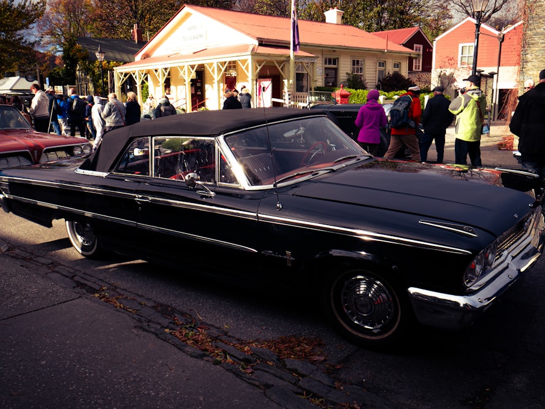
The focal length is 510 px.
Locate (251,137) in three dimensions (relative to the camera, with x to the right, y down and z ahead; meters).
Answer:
(-0.18, -0.57, 4.32)

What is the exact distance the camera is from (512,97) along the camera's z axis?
14.6 m

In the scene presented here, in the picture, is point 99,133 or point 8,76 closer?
point 99,133

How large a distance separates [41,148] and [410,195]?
6.84m

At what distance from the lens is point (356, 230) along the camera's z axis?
132 inches

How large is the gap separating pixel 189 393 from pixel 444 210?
6.51 feet

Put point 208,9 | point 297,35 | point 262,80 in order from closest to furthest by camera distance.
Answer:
point 297,35
point 262,80
point 208,9

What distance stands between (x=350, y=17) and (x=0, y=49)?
108 ft

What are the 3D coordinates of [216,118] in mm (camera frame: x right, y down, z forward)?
(-502, -769, 4569)

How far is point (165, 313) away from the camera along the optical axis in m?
4.28

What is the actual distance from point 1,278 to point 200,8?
1022 inches

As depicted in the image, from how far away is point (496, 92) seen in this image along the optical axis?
104ft

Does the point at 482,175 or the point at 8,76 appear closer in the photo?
the point at 482,175

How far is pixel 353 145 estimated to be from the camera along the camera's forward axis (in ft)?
16.4

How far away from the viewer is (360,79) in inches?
1233

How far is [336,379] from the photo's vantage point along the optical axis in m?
3.25

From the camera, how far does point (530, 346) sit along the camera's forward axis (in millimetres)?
3555

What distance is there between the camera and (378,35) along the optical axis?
41777 mm

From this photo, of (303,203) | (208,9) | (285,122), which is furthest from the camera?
(208,9)

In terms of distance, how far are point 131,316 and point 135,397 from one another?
125 centimetres

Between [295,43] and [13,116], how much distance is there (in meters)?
11.2

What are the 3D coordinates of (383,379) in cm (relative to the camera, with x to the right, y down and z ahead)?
(70, 110, 323)

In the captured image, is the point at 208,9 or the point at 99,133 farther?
the point at 208,9
